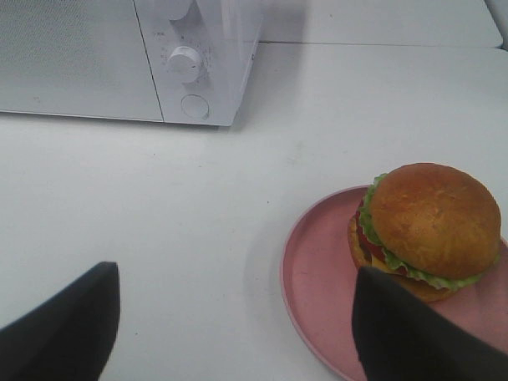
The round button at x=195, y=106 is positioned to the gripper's left.
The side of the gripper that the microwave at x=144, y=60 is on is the left.
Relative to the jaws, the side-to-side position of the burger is 143 mm to the right.
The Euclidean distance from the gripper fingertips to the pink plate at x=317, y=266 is 295 mm.
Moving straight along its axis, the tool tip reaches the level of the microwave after 405 mm.
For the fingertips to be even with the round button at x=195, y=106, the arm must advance 421 mm.
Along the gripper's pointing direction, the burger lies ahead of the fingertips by 182 mm.
